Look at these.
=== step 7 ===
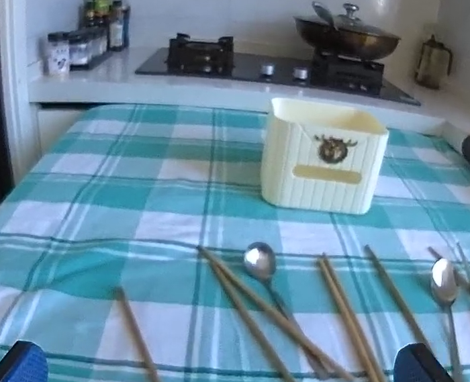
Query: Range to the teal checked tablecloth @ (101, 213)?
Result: About 20.0 inches
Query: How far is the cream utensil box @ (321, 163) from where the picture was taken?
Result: About 21.2 inches
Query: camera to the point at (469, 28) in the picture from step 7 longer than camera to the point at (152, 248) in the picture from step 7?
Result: Yep
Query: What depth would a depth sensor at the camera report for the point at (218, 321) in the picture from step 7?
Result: About 14.5 inches
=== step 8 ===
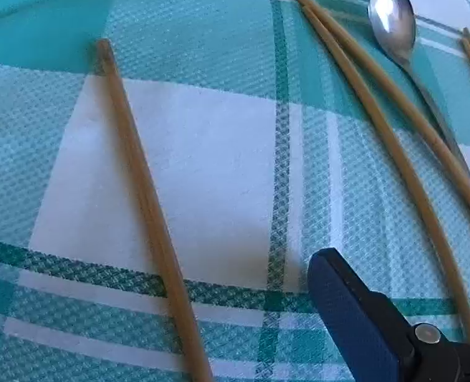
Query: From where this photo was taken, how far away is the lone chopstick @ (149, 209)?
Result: About 4.8 inches
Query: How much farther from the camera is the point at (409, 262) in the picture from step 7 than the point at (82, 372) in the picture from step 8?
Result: 15.3 inches
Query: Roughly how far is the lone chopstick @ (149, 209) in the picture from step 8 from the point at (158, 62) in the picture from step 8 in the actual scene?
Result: About 2.5 inches
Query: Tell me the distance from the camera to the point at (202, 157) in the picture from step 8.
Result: About 5.3 inches
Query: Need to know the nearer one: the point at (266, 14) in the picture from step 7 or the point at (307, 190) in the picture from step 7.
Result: The point at (307, 190) in the picture from step 7
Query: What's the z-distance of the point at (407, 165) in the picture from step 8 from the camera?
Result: About 5.9 inches
